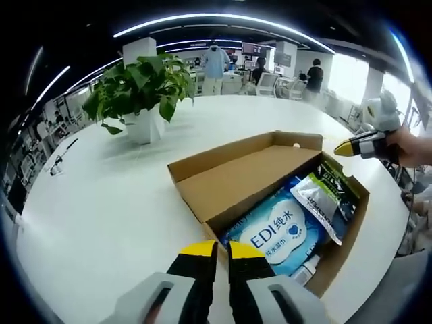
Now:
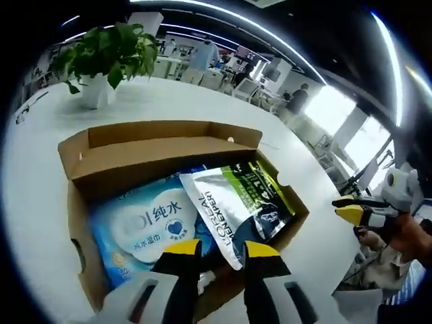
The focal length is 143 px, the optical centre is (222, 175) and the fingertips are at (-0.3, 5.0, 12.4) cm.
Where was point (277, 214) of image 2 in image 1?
[350, 201]
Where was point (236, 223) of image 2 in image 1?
[331, 214]
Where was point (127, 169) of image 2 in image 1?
[250, 197]
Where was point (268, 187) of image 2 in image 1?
[339, 180]
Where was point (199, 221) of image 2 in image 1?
[306, 220]
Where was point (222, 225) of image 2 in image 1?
[324, 218]
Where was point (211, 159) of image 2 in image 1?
[299, 170]
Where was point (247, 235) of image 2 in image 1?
[339, 221]
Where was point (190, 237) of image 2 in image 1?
[304, 233]
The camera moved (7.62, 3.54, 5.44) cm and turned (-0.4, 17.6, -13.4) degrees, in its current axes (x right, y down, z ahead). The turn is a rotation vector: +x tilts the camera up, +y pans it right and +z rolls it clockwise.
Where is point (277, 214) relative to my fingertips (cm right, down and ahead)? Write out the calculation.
Match in image 1: (350, 201)
Lens distortion: too large to triangulate
Depth by eye ≈ 19.3 cm
Right of the camera ≈ 8.1 cm
Down from the camera ≈ 5.8 cm
Offset = (right, down, depth) − fingertips = (8.1, 5.8, 19.3) − (-0.3, 5.0, 12.4) = (8.4, 0.8, 6.9) cm
Between the fingers? no
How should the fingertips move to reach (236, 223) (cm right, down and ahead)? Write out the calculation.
Match in image 1: (331, 214)
Lens distortion: too large to triangulate
Depth by eye ≈ 15.4 cm
Right of the camera ≈ 1.6 cm
Down from the camera ≈ 5.5 cm
Offset = (right, down, depth) − fingertips = (1.6, 5.5, 15.4) − (-0.3, 5.0, 12.4) = (1.9, 0.5, 3.0) cm
Between the fingers? no
